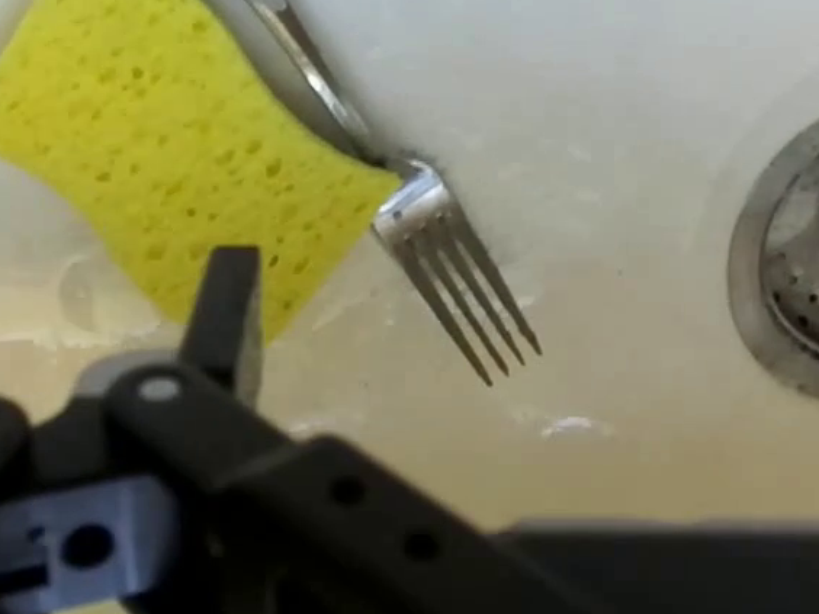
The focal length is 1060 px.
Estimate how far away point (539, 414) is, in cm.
37.1
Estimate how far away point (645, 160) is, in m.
0.350
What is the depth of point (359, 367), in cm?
35.7
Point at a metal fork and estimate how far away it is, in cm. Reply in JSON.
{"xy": [423, 230], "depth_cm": 34.2}
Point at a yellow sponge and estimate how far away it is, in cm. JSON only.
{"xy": [125, 106], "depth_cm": 31.8}
